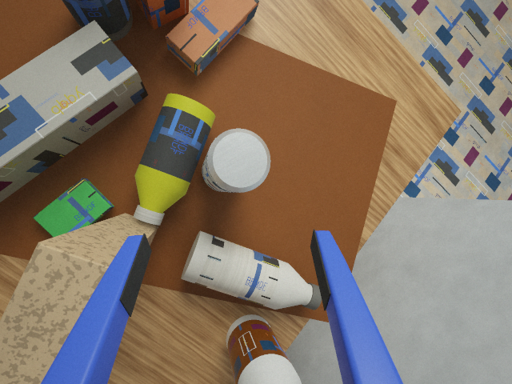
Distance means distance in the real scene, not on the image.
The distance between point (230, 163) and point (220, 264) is 12.7 centimetres.
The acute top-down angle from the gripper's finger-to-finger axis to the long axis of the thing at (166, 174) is 68°.
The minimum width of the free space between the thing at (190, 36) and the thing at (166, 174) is 4.6 centimetres.
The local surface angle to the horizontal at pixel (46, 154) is 90°.
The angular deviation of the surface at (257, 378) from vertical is 30°.
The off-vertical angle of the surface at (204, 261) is 83°.
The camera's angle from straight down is 13°.
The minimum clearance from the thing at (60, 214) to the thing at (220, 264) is 10.1 centimetres.
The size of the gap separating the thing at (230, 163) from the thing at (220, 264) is 5.1 centimetres.
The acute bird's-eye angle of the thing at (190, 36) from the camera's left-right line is 49°.
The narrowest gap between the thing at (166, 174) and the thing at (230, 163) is 0.6 centimetres.
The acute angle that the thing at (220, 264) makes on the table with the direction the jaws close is 23°.
